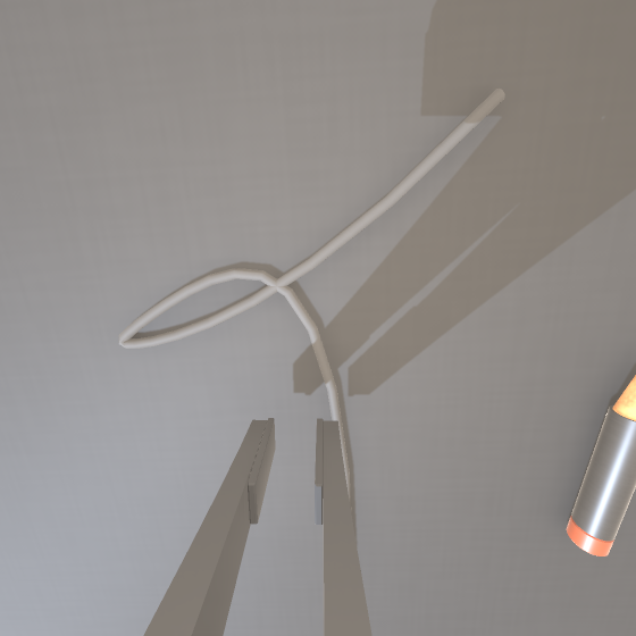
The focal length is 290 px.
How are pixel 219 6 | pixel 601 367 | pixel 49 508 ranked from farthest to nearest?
pixel 49 508 → pixel 601 367 → pixel 219 6

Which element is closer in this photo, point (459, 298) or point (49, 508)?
point (459, 298)

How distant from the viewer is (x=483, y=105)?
3.87 inches

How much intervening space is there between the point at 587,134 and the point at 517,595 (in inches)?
8.71

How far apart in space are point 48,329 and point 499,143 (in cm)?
19.5

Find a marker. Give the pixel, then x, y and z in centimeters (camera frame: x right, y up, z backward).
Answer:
[608,479], at (12.3, -6.8, -12.3)

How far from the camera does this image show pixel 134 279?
0.120m

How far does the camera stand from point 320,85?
0.333ft

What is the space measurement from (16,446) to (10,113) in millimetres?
147

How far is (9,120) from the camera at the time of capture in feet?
0.351

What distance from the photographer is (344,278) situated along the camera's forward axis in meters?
0.118

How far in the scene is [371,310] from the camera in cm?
12.1

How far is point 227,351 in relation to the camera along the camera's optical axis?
12.7 centimetres

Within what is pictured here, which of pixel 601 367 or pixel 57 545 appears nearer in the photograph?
pixel 601 367

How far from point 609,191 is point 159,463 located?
0.727 ft

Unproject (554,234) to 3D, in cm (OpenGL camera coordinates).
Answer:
(9.0, 3.2, -11.1)

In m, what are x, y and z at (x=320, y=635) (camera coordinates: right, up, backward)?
(0.002, -0.184, -0.169)

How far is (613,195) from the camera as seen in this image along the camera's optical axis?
0.352ft
